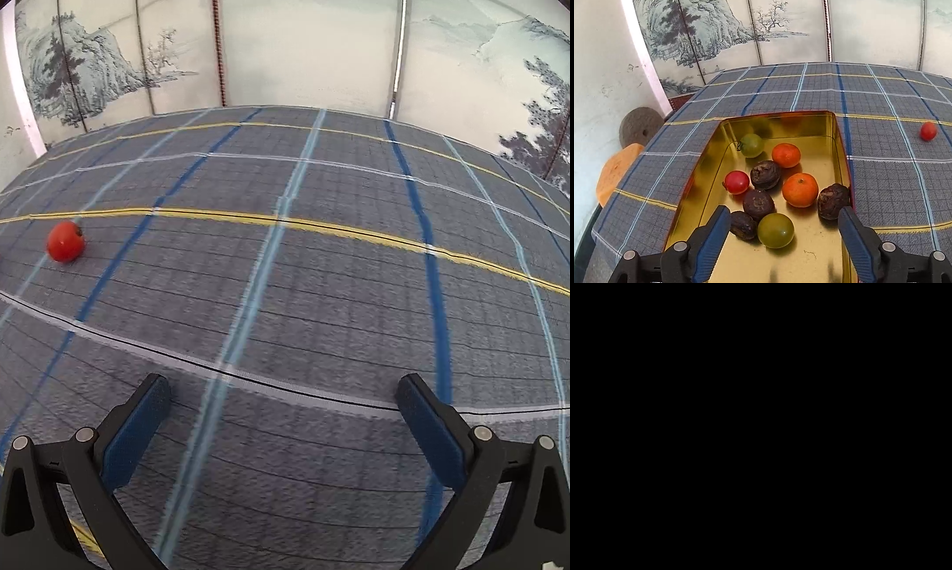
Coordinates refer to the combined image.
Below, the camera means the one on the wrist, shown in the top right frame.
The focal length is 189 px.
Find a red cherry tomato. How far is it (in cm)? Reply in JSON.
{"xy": [737, 182], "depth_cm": 22.2}
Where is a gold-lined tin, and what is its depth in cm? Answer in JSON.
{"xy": [751, 270], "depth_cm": 16.7}
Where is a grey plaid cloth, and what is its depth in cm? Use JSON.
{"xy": [906, 184], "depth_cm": 20.8}
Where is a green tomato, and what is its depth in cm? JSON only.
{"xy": [776, 230], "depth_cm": 16.5}
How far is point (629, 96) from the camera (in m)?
1.123
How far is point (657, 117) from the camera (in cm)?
136.4
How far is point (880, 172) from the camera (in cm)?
23.0
